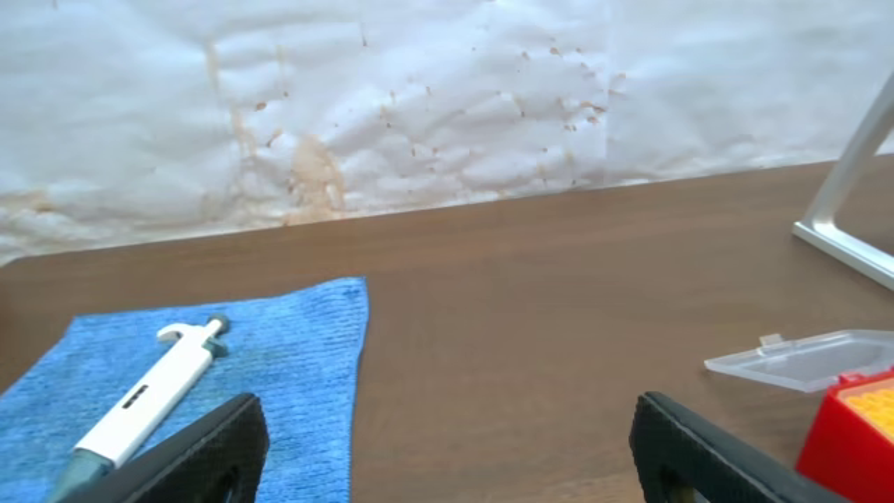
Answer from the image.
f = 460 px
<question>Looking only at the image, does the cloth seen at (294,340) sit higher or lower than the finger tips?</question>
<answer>Higher.</answer>
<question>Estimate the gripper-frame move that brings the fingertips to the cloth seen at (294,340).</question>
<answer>14.2 cm left, 17.0 cm down, 24.0 cm forward.</answer>
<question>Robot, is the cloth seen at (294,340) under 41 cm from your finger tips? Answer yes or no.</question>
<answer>Yes.</answer>
